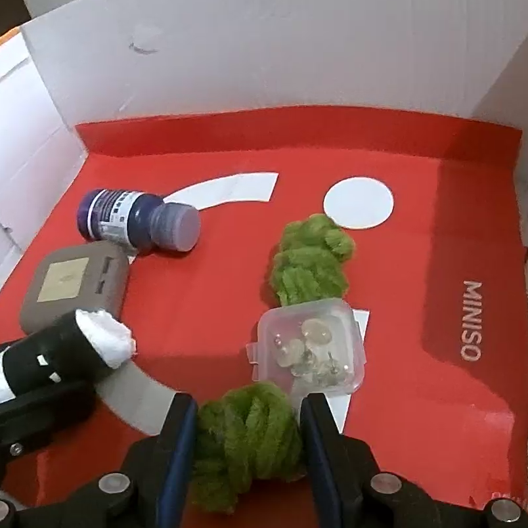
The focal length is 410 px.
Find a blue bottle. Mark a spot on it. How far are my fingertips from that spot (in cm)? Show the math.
Where the fingertips would meet: pixel (250, 414), depth ≈ 12.9 cm
Blue bottle: pixel (134, 220), depth ≈ 17.0 cm
Forward = object depth − fingertip depth = 17.0 − 12.9 = 4.1 cm
Right of the fingertips ≈ -5.0 cm
Down from the fingertips ≈ -7.3 cm
Distance = √(forward² + right² + down²) = √(4.1² + (-5.0)² + (-7.3)²) = 9.8 cm
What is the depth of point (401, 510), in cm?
6.6
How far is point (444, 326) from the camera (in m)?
0.135
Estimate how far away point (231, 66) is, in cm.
17.5
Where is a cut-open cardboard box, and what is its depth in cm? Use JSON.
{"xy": [499, 24], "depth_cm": 10.9}
